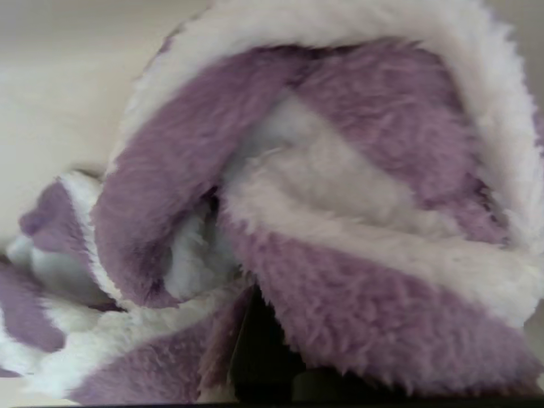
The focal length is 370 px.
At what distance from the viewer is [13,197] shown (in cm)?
16.7

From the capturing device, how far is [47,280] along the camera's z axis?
16.5 cm

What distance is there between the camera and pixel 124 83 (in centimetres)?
15.0

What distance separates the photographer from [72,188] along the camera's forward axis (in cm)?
14.8

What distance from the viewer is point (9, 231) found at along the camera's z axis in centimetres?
16.9

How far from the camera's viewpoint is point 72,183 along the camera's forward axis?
5.83 inches

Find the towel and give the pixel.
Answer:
(340,226)

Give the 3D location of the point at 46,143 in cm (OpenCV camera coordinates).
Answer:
(-9.4, -2.5, 16.2)

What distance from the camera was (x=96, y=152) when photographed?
0.526 feet

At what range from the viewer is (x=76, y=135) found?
0.160m
